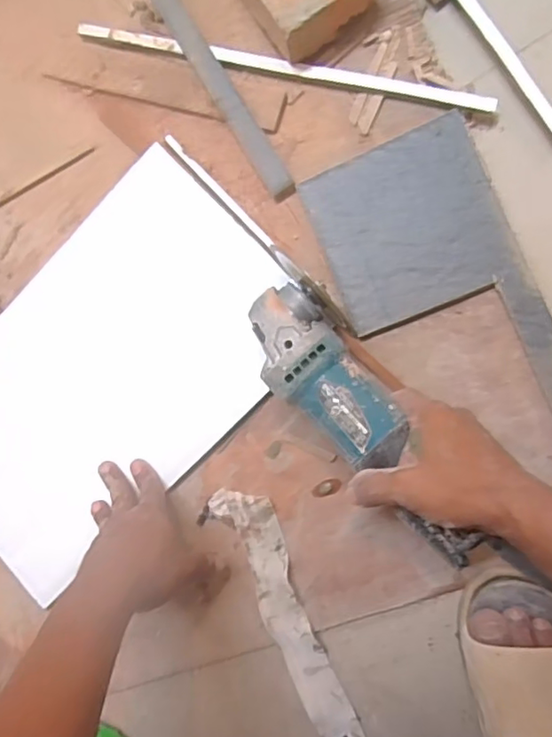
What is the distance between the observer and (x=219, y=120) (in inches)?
21.00

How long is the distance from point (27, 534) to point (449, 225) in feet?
1.615

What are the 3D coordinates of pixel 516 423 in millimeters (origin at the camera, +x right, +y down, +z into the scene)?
(202, 46, 491)

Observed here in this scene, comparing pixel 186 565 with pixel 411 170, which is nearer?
pixel 186 565

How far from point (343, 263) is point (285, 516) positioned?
9.09 inches

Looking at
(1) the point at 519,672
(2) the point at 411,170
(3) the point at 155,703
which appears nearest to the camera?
(1) the point at 519,672

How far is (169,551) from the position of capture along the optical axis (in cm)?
42.4

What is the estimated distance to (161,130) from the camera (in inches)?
21.56

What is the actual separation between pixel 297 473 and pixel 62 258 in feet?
0.982

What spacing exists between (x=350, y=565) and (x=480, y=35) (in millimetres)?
473

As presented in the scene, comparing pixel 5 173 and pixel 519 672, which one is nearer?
pixel 519 672

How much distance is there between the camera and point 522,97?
1.603ft

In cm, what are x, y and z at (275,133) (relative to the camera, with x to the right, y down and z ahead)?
(0.0, -21.2, 52.9)

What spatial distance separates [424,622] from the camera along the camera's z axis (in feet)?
1.661

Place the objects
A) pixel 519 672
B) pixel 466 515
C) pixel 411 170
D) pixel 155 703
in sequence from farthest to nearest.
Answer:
pixel 155 703 > pixel 411 170 > pixel 519 672 > pixel 466 515

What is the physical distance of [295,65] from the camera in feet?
1.705

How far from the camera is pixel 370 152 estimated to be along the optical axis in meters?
0.508

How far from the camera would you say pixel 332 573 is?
52.4 cm

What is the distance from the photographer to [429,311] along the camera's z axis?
49.8 centimetres

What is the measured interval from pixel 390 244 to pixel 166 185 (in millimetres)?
209

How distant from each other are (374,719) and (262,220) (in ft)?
1.493

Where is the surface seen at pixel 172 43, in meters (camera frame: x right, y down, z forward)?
(-0.095, -0.300, 0.542)

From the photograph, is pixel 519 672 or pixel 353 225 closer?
pixel 519 672
